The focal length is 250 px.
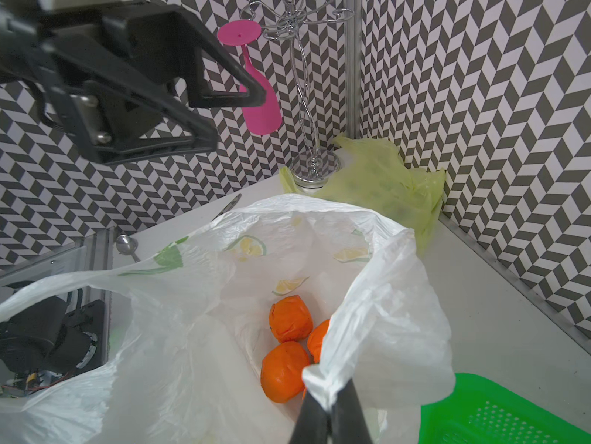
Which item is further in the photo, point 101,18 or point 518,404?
point 518,404

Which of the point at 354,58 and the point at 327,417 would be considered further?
the point at 354,58

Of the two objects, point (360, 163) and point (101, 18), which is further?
point (360, 163)

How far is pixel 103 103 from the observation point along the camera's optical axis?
162 mm

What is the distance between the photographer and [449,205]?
52.3 centimetres

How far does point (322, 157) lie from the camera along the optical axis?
2.361 ft

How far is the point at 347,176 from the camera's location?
65.1 centimetres

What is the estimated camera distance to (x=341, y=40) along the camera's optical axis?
63.0 centimetres

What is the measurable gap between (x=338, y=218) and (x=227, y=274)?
131 mm

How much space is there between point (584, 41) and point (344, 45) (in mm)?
487

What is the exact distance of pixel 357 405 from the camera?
0.066 metres

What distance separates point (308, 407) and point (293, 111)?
689mm

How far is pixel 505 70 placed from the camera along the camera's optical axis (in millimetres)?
337

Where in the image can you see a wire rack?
(306, 115)

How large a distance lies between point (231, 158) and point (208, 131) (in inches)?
21.25

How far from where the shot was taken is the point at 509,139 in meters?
0.361

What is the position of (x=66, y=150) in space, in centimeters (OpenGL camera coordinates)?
(-46.0, 13.4, -54.5)

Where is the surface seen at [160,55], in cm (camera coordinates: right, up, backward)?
(-10.3, 11.9, -20.5)
